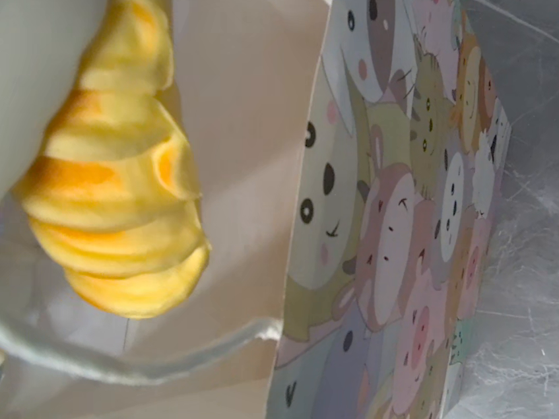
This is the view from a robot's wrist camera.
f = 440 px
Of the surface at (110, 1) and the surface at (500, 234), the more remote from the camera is the surface at (500, 234).
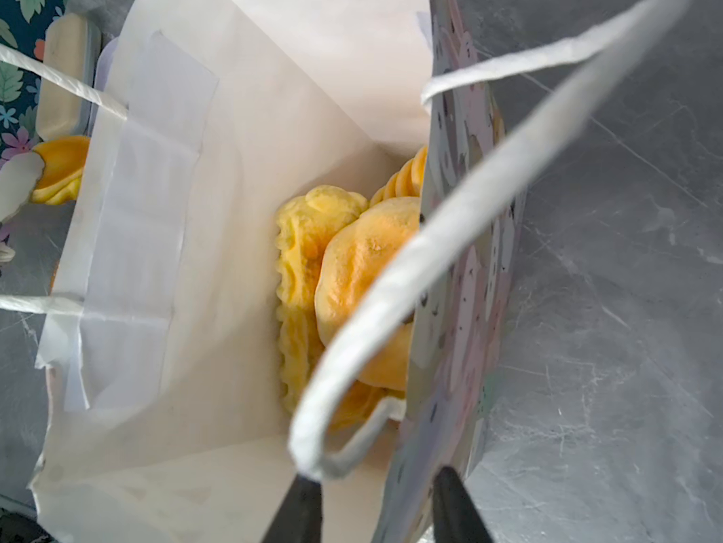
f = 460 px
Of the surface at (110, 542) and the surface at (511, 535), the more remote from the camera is the surface at (511, 535).
